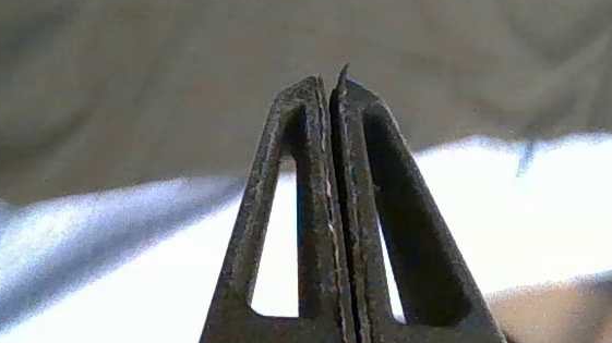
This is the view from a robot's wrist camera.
The estimated depth of pixel (496, 7) from the camera is 0.360 meters.
The photo places pixel (562, 221) at a depth of 0.600 meters.
Seen from the camera, pixel (550, 38) lies at a depth of 0.416 meters.
Of pixel (428, 38) and pixel (548, 342), the shallower in depth is pixel (428, 38).
In the real scene, pixel (548, 342) and pixel (541, 306) are separated by 0.065 meters, point to point.
The straight-line distance between pixel (496, 7) and pixel (550, 38) is 0.072 meters.
Measured from the camera, pixel (541, 306) sits behind pixel (0, 108) by 1.171 meters.
